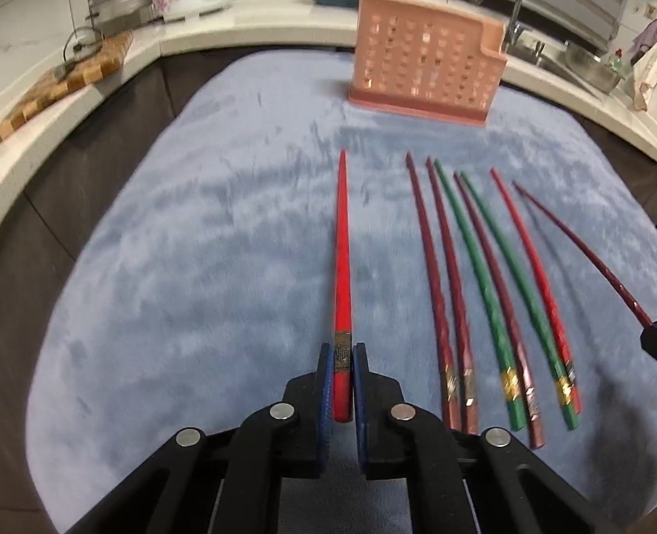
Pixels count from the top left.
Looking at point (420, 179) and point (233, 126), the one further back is point (233, 126).
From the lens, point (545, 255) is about 22 centimetres away.
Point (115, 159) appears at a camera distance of 46 centimetres.
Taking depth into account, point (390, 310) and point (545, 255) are 16 centimetres apart.
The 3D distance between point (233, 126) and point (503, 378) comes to 34 centimetres.
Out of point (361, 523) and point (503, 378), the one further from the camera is point (503, 378).
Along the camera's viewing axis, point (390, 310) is 18 centimetres out.
